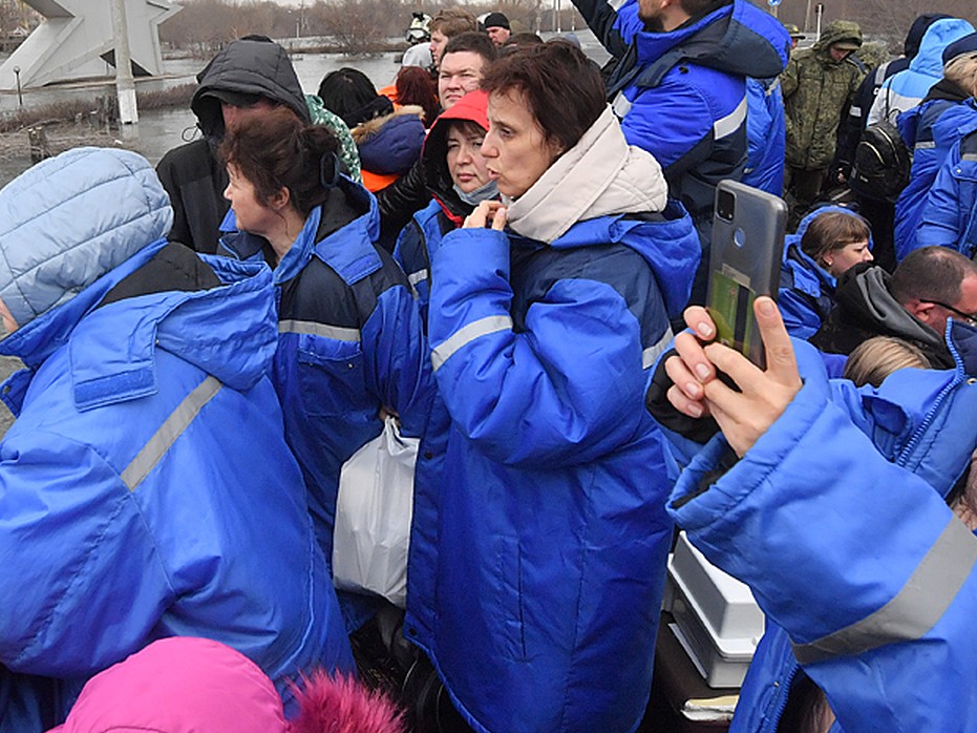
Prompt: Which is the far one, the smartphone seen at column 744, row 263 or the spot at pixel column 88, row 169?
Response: The spot at pixel column 88, row 169.

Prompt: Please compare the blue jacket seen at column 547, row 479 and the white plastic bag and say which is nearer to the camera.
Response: The blue jacket.

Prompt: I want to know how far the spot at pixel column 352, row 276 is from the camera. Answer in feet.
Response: 6.3 ft.

